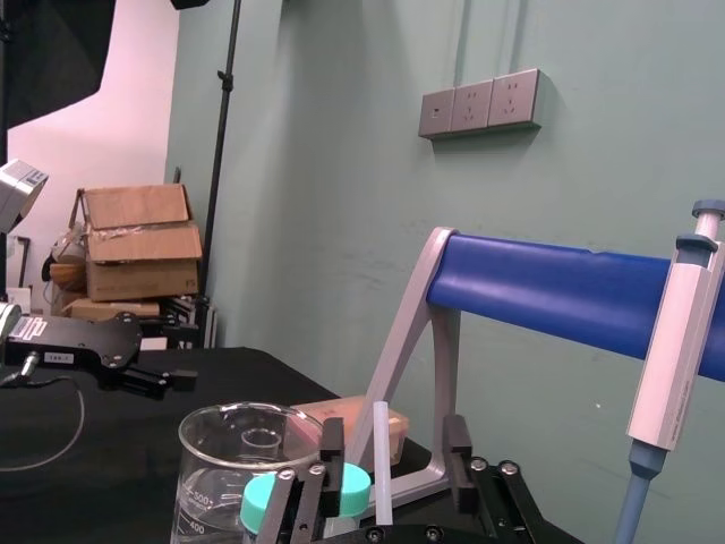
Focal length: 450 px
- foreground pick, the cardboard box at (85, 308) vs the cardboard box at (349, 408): The cardboard box at (349, 408)
